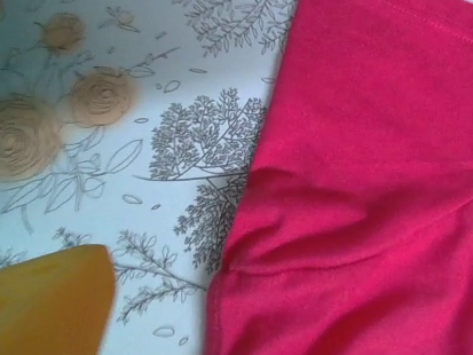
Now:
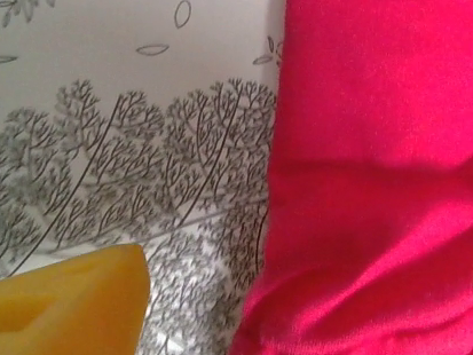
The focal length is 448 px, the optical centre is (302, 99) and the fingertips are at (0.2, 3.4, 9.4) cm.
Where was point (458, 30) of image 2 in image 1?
[368, 114]
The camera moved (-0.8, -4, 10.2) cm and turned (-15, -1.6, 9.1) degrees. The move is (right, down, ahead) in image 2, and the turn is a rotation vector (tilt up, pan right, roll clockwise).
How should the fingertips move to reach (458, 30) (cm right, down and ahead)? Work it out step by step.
Same point in image 1: (368, 114)
Lens distortion: small
Corrected for the turn = (368, 114) rotated by (15, 1.6, -9.1) degrees = (375, -17)
Disparity in x = 375 - 458 = -83 px
Pixels from centre = 375 - 302 = 73 px
Depth = (focal length * move right - pixels from centre * move ahead) / disparity = (448 * (-0.8) - 73 * 10.2) / (-83) = (-358.4 - 744.6) / (-83) = -1103 / (-83) = 13.3 cm
Right of the camera = (x - centre x) * depth / focal length = (458 - 302) * 13.3 / 448 = 4.6 cm
Down from the camera = (y - centre y) * depth / focal length = (30 - 99) * 13.3 / 448 = -2.0 cm
Offset = (right, down, depth) - fingertips = (4.6, -2.0, 13.3) - (0.2, 3.4, 9.4) = (4.4, -5.4, 3.9) cm
If I closed now, would that point be between the fingertips? no
